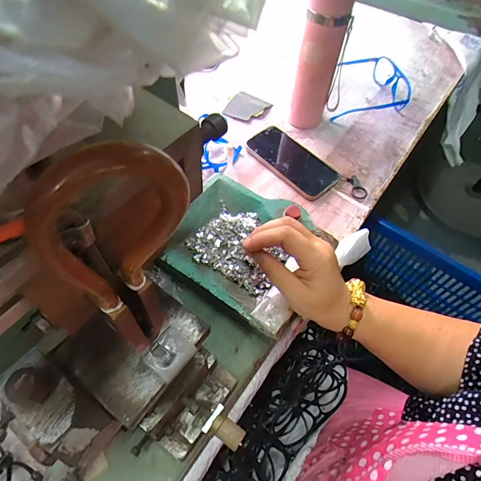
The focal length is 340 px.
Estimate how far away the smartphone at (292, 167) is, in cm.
56.8
